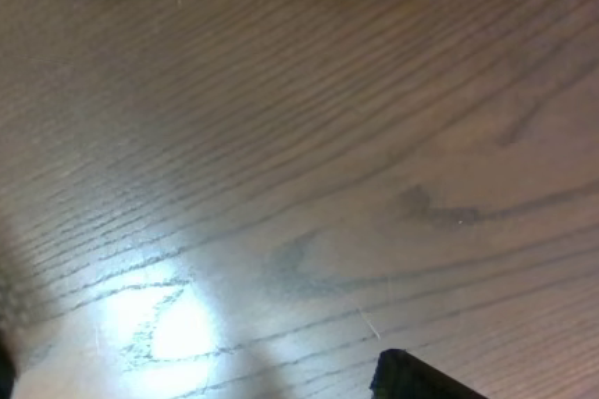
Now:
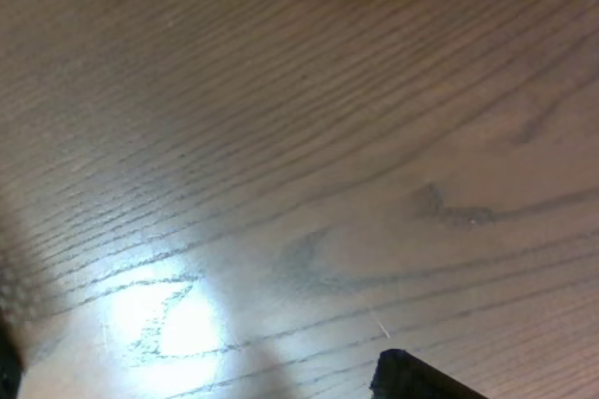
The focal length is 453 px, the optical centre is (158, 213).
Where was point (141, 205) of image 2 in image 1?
[131, 209]
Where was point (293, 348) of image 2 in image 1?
[286, 350]
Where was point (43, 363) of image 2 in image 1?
[36, 369]
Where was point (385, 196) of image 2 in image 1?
[373, 198]
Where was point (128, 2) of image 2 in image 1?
[115, 8]
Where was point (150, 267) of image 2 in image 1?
[141, 271]
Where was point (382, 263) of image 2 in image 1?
[372, 264]
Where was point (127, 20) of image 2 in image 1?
[114, 26]
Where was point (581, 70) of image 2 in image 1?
[563, 71]
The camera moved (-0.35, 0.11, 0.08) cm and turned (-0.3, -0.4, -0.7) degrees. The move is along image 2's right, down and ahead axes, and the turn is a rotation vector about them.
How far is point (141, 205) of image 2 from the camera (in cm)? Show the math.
Same point in image 1: (131, 209)
Lens distortion: small
Corrected for the turn = (131, 209) rotated by (0.3, 0.4, 0.7) degrees = (134, 206)
Parallax in x = 134 − 141 = -7 px, too small to triangulate
Depth ≈ 23.6 cm
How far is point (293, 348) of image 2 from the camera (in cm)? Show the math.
Same point in image 1: (286, 350)
Lens distortion: small
Corrected for the turn = (286, 350) rotated by (0.3, 0.4, 0.7) degrees = (288, 349)
Parallax in x = 288 − 293 = -5 px, too small to triangulate
Depth ≈ 26.1 cm
